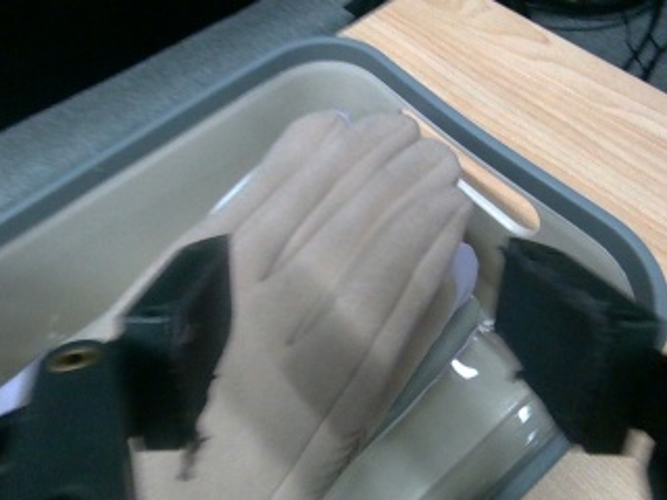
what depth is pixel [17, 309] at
~20.5 cm.
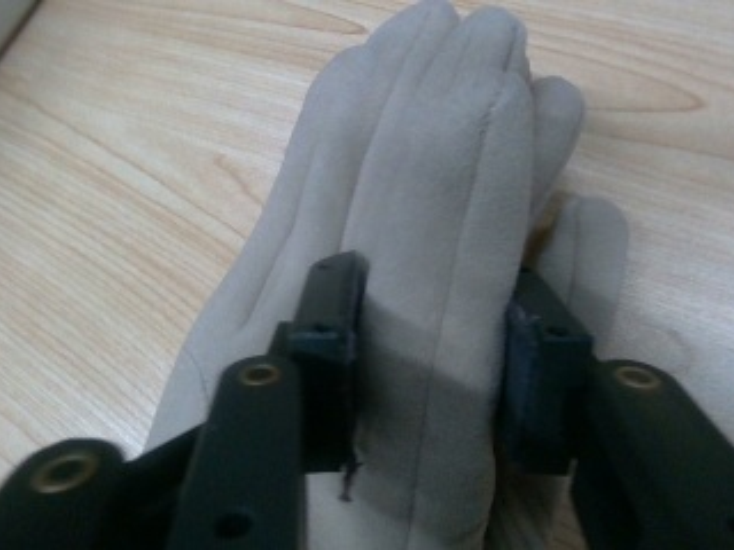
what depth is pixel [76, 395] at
~14.5 cm.
